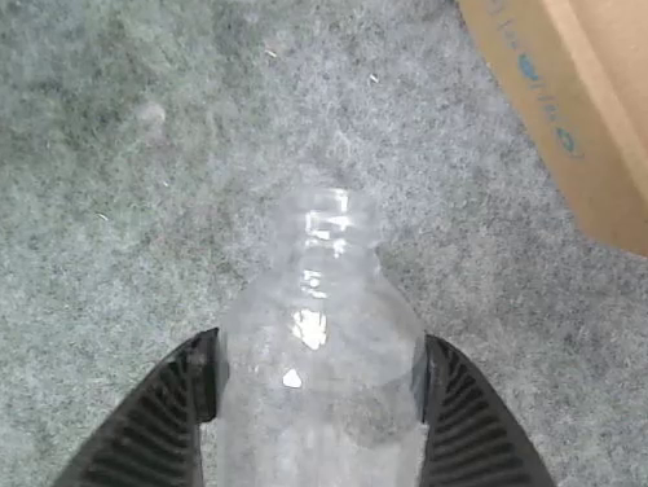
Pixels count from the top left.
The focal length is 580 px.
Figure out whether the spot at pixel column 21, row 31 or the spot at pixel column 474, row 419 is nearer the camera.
The spot at pixel column 474, row 419
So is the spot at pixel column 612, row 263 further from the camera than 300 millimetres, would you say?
No
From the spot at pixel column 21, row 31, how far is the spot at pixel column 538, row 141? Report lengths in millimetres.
165 millimetres
